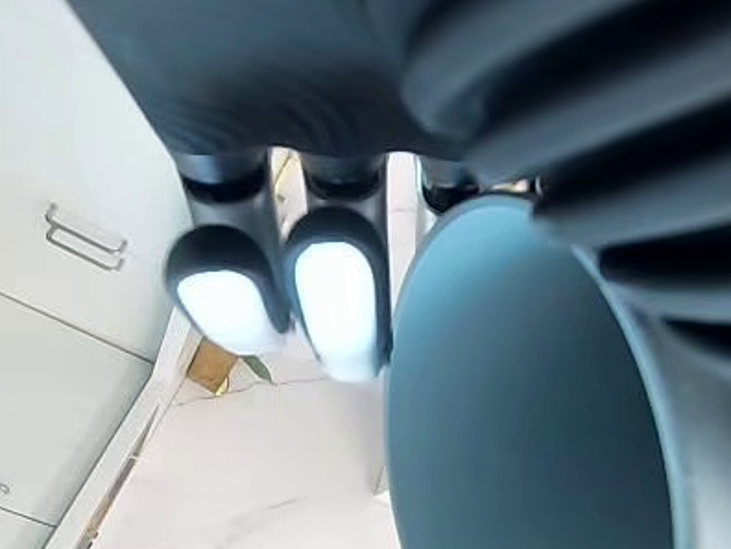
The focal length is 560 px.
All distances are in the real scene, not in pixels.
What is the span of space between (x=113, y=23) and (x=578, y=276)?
9.1 centimetres

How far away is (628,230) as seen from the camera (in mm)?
60

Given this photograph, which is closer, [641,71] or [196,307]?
[641,71]

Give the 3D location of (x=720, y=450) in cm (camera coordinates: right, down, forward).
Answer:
(4.6, 2.3, 6.5)

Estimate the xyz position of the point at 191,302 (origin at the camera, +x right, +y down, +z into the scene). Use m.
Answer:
(-0.033, 0.006, 0.115)

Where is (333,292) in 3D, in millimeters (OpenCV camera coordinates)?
(-6, 4, 115)

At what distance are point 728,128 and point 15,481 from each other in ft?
4.390

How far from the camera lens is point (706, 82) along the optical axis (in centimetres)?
4.8

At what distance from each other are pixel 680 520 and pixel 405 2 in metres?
0.069

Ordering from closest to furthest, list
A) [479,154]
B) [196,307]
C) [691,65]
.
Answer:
[691,65] → [479,154] → [196,307]

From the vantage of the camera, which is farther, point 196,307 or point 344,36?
point 196,307

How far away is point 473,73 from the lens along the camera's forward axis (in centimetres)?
6.0

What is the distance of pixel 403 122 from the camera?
0.266ft

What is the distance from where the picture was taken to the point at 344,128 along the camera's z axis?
84 mm

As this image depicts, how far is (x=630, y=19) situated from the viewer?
1.97 inches

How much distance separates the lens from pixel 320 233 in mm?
107

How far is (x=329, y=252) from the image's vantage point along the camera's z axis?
0.353ft

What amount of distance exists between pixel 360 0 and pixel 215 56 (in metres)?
0.022

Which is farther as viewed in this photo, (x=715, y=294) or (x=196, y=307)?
(x=196, y=307)

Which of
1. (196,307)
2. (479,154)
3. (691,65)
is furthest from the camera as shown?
(196,307)

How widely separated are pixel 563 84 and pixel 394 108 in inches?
1.06

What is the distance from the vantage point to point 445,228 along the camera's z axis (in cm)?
11.8

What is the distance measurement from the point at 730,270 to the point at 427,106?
3.9 cm
